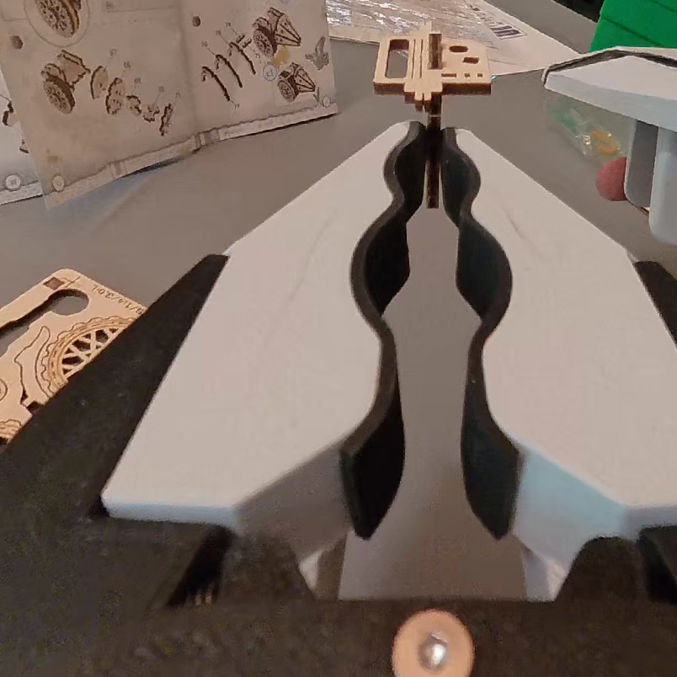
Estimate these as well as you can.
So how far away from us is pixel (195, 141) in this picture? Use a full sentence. The z-distance from the camera to pixel (195, 141) is 29.5 centimeters.
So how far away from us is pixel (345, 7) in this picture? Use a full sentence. The z-distance from the camera to pixel (345, 7) is 46.2 centimeters.
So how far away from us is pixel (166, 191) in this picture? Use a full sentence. The z-distance from the camera to pixel (166, 191) is 27.5 centimeters.
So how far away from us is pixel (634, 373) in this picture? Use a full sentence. The z-distance from the camera to pixel (634, 373) is 7.6 centimeters.
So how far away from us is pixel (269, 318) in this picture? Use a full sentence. The z-distance from the camera to pixel (269, 318) is 8.9 centimeters.
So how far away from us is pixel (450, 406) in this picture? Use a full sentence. The z-distance from the camera to pixel (450, 406) is 23.1 centimeters.
